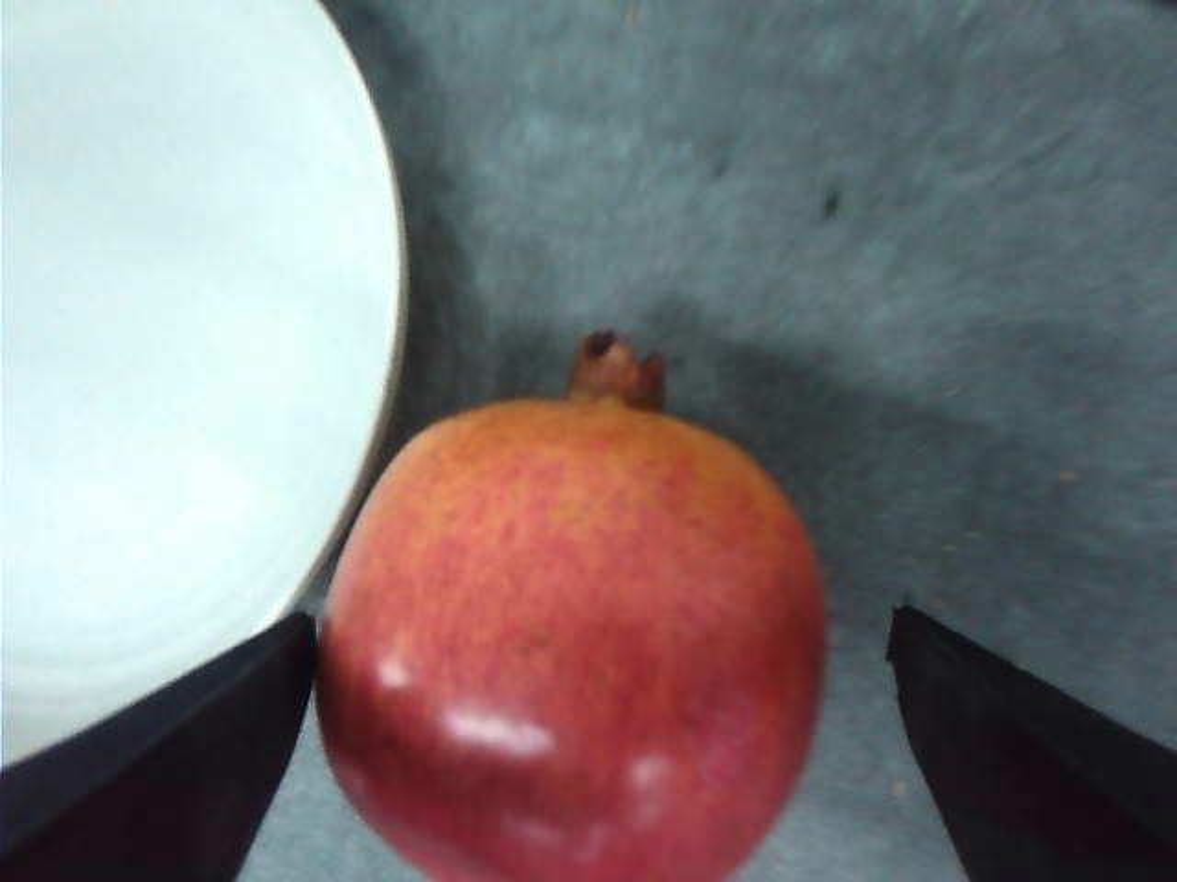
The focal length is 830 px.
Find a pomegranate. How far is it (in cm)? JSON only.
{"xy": [574, 623], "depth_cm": 9.6}
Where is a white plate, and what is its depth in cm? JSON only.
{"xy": [206, 252], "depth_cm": 19.8}
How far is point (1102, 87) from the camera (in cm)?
15.5
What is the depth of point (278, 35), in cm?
17.6
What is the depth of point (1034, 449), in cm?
15.3
